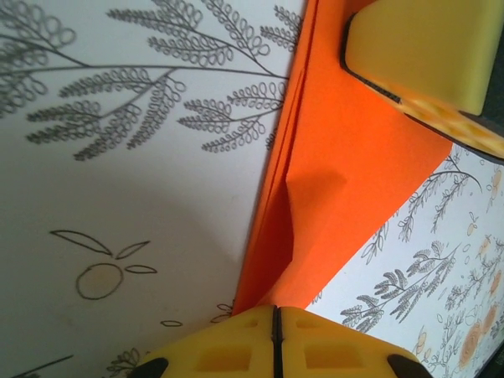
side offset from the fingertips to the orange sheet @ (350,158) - Right: 2.4 cm
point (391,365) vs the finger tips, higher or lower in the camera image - Lower
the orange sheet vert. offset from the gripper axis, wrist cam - Up: 3.8 cm
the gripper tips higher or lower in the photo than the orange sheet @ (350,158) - Lower
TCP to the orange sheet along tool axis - 3.3 cm
